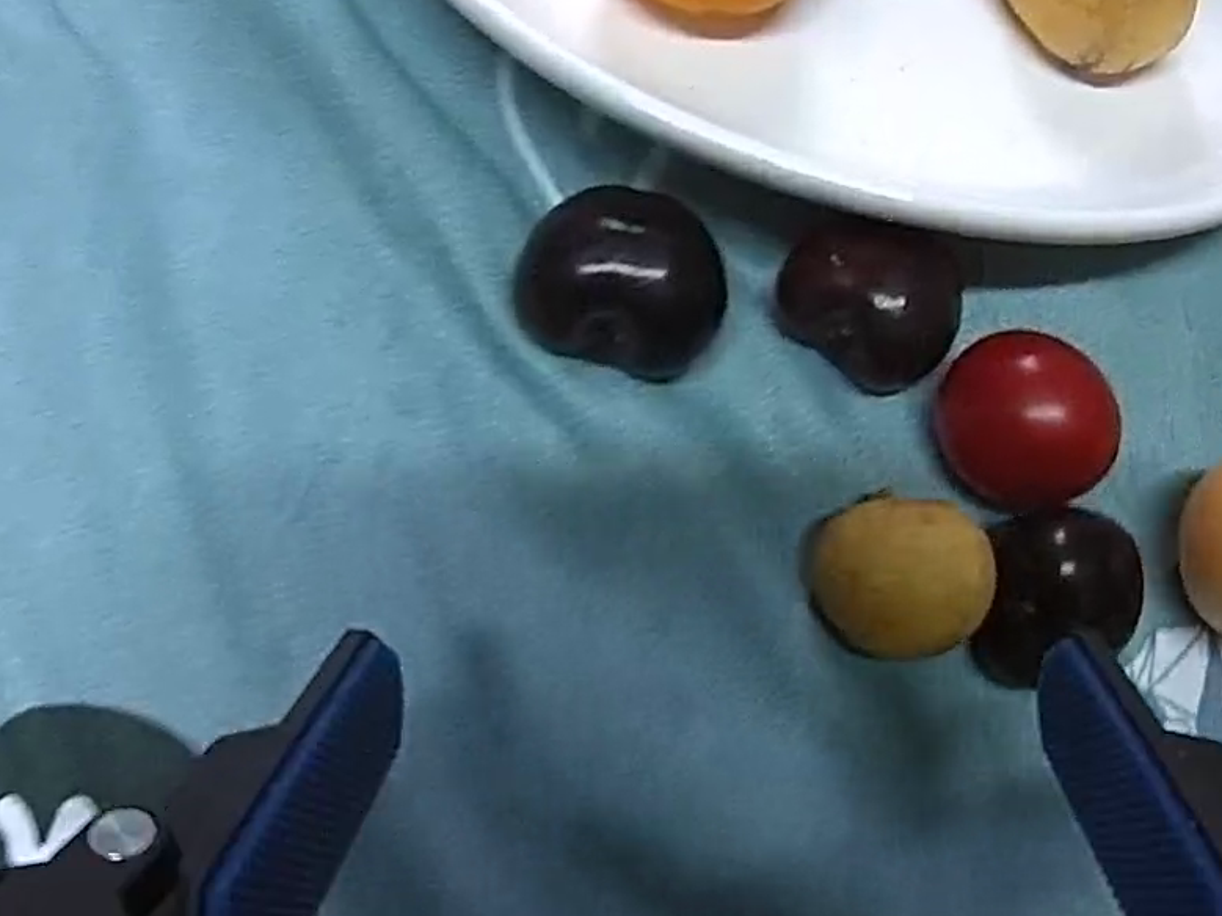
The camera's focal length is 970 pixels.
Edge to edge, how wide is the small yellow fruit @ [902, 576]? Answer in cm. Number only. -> 3.1
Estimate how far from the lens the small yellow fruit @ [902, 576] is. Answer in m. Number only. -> 0.144
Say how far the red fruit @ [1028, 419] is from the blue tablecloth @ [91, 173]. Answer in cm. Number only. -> 18.6
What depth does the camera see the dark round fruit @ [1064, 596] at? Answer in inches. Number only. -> 5.7
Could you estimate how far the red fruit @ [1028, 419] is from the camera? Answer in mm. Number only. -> 152
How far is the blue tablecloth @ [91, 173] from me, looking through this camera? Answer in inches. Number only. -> 6.5
